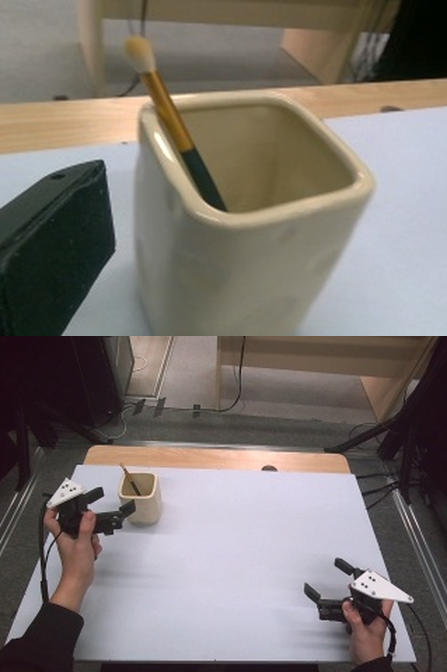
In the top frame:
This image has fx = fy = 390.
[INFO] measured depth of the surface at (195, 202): 13cm
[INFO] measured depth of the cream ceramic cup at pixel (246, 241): 13cm
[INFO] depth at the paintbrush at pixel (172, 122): 16cm
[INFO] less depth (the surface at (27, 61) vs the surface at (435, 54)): The surface at (435, 54)
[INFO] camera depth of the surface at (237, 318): 16cm
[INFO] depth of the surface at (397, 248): 28cm
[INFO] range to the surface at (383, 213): 31cm
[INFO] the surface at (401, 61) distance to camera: 147cm
